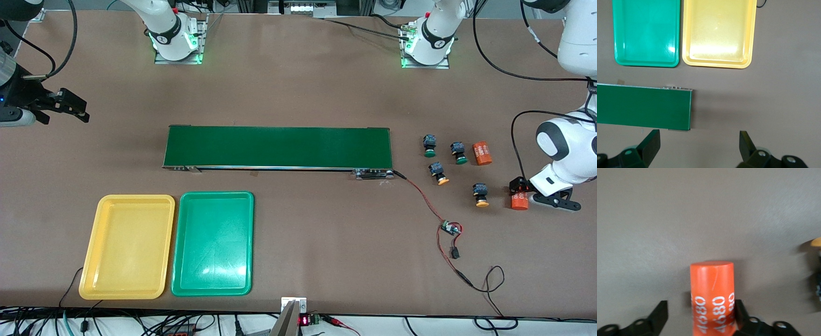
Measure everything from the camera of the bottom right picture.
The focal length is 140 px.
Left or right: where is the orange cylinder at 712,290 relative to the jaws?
Right.
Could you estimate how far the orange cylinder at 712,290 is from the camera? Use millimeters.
~126 millimeters.
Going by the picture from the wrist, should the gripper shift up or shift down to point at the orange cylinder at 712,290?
Up.
